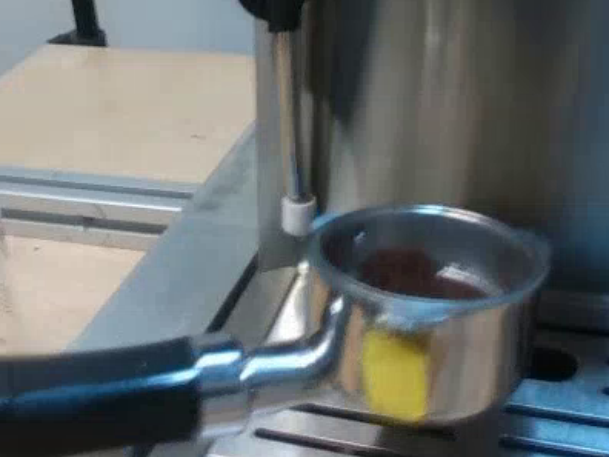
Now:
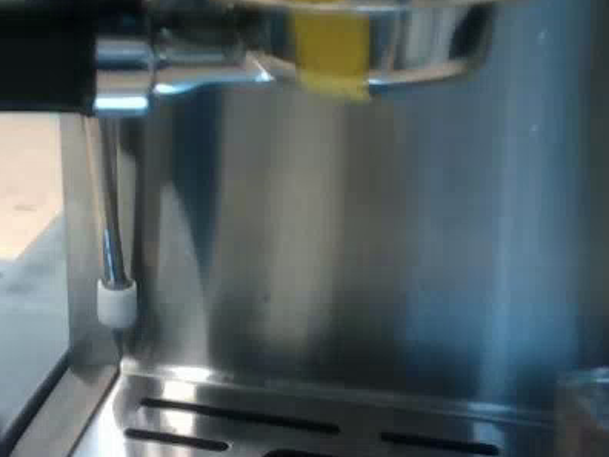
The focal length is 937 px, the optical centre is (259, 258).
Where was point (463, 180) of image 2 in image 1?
[600, 103]
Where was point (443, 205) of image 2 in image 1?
[582, 125]
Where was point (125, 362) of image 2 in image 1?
[302, 264]
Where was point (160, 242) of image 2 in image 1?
[334, 163]
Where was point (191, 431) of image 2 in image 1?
hidden
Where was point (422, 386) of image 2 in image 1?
[561, 283]
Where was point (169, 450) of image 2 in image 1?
hidden
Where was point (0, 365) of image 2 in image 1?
[202, 267]
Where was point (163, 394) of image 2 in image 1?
hidden
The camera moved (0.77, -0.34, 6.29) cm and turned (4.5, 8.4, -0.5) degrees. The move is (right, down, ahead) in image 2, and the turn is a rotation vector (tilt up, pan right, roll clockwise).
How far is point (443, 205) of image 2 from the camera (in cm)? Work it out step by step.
Match in image 1: (582, 125)
Lens distortion: small
With the camera's turn undone = (582, 125) rotated by (-4.5, -8.4, 0.5) degrees = (434, 205)
Shift in x = 434 - 443 = -9 px, too small to triangulate
Depth by eye ≈ 28.4 cm
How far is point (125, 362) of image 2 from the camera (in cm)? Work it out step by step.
Match in image 1: (302, 264)
Lens distortion: small
With the camera's turn undone = (302, 264) rotated by (-4.5, -8.4, 0.5) degrees = (164, 338)
Shift in x = 164 - 125 = 39 px
Pixels from centre = 164 - 259 = -95 px
Depth = (focal length × move right - pixels from centre × move ahead) / shift = (937 × 0.77 - (-95) × 6.29) / 39 = (721.49 - (-597.55)) / 39 = 1319.04 / 39 = 33.8 cm
